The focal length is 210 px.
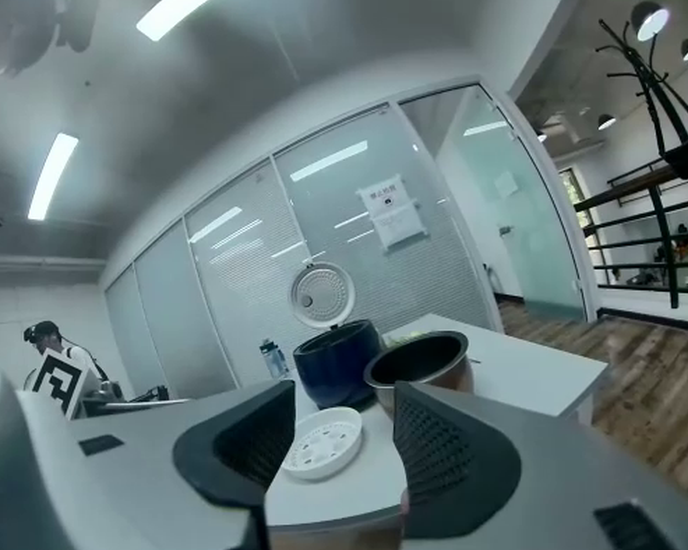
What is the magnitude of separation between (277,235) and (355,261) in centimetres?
66.1

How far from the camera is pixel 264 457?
0.07 m

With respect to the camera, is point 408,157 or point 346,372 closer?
point 346,372

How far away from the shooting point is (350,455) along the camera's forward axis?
1.160 feet

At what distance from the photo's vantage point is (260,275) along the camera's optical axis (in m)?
1.64

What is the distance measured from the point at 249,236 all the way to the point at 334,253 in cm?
75.5

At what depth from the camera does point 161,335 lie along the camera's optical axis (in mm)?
1875

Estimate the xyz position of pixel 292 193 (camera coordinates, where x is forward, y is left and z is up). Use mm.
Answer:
(1605, 413, 657)

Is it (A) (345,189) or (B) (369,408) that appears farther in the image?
(A) (345,189)

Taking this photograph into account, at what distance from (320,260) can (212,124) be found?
1.91m

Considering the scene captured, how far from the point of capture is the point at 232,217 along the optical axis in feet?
5.61

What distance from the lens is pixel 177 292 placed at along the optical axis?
1821 millimetres

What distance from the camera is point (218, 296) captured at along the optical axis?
5.653 ft

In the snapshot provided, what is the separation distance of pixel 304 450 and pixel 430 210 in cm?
153.6

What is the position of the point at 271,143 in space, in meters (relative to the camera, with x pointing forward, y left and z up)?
(1.644, 0.640, 1.176)

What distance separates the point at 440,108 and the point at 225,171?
2.02m

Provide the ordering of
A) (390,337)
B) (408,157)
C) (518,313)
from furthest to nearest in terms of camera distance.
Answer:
(518,313)
(408,157)
(390,337)

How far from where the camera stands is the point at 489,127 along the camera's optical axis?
1.41 metres

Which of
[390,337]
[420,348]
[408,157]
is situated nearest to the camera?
[420,348]

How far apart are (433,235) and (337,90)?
5.086 ft

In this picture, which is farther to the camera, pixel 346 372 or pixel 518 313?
pixel 518 313

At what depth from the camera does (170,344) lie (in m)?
1.84

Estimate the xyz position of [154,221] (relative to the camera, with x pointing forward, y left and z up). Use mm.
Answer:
(1886, 2171, 626)
